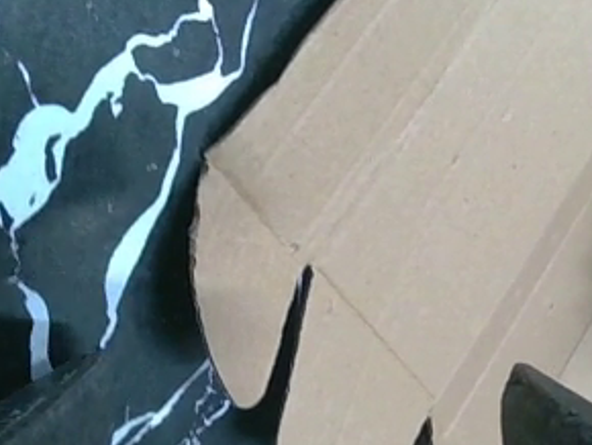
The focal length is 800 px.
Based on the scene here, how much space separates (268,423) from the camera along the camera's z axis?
0.682 feet

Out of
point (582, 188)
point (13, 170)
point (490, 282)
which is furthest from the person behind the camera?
point (582, 188)

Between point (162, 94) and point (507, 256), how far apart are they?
16.9cm

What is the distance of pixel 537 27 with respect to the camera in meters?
0.241

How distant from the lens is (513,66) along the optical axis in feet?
0.781

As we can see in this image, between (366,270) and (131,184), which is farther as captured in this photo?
(366,270)

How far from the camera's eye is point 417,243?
229 millimetres

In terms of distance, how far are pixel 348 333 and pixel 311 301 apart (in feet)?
0.073

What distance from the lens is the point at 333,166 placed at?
188mm

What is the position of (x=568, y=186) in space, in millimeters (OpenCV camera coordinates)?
(103, -13, 301)

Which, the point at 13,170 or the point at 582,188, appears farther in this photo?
the point at 582,188

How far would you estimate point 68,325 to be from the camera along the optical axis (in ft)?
0.473

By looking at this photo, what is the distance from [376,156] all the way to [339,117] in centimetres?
2.1

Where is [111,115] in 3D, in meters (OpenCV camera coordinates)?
(-0.031, -0.018, 0.136)

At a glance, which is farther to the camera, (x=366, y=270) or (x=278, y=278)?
(x=366, y=270)

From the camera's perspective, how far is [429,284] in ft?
0.794

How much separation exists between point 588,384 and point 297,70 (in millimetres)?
347

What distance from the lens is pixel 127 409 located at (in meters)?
0.163

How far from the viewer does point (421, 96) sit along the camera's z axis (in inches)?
8.17

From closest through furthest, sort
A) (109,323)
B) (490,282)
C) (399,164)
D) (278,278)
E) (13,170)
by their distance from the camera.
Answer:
(13,170), (109,323), (278,278), (399,164), (490,282)

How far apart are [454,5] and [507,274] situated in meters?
0.112

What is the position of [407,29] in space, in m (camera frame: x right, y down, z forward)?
(0.026, -0.045, 0.192)
